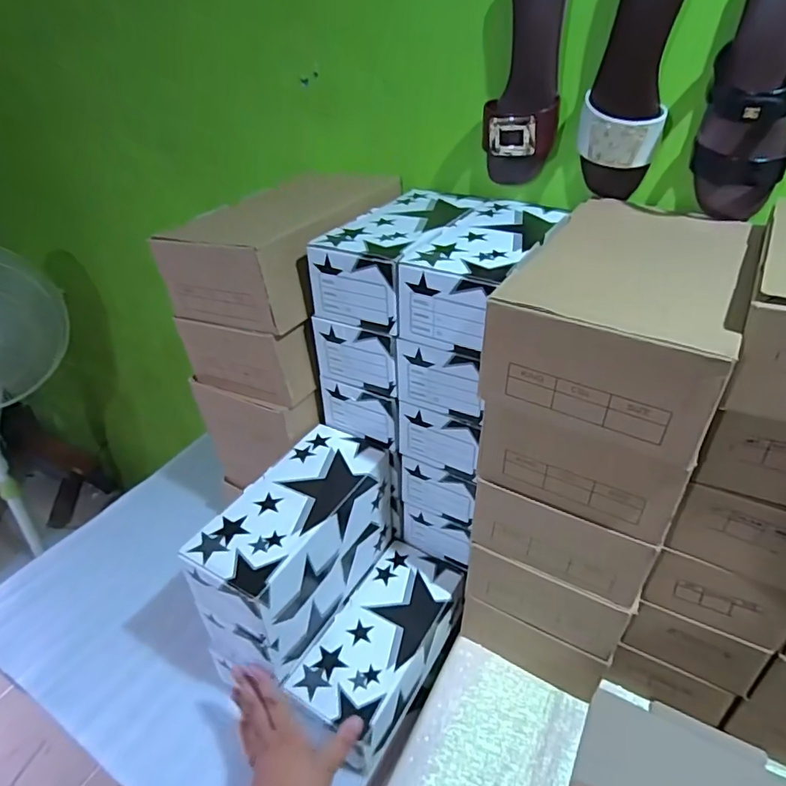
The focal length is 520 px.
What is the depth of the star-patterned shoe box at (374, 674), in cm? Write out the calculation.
Edges: (462, 575), (347, 765)
Real size ≈ 31.1 cm
Size in the image = √((462 − 347)² + (765 − 575)²) = 222 px
Depth = focal length × real size ÷ size in the image = 520 × 31.1 ÷ 222 = 72.8 cm
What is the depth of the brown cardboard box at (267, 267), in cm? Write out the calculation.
Edges: (166, 289), (400, 193)
Real size ≈ 36.6 cm
Size in the image = √((400 − 166)² + (289 − 193)²) = 253 px
Depth = focal length × real size ÷ size in the image = 520 × 36.6 ÷ 253 = 75.2 cm
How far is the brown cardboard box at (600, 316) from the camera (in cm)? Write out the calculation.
Edges: (487, 305), (740, 348)
Real size ≈ 26.4 cm
Size in the image = √((740 − 487)² + (348 − 305)²) = 257 px
Depth = focal length × real size ÷ size in the image = 520 × 26.4 ÷ 257 = 53.4 cm
